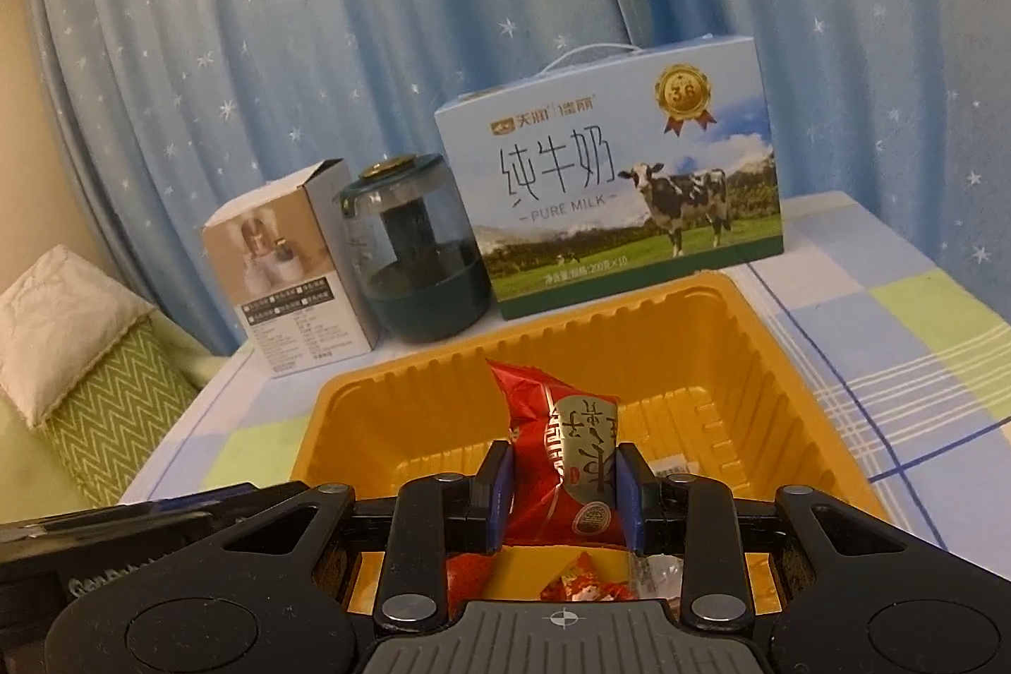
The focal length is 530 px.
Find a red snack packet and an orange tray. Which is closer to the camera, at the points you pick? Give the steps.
Red snack packet: pixel (562, 431), depth ≈ 13.2 cm
Orange tray: pixel (699, 377), depth ≈ 32.7 cm
Depths: 13.2 < 32.7
Answer: red snack packet
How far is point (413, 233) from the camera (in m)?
0.45
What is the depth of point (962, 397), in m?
0.26
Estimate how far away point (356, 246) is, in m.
0.44
